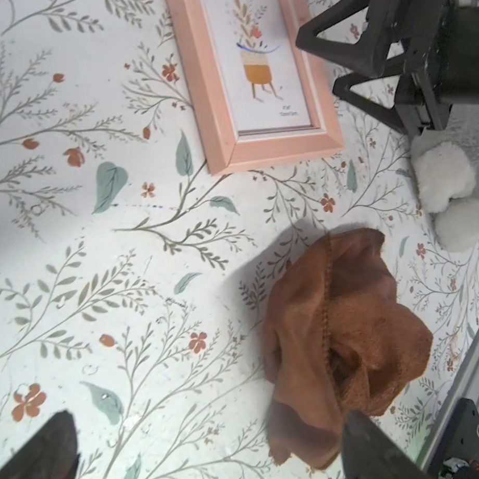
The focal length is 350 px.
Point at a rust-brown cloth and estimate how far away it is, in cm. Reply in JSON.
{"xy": [347, 345], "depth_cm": 25.8}
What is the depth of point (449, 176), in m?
0.38
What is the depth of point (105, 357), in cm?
19.9
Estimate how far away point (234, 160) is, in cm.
24.6
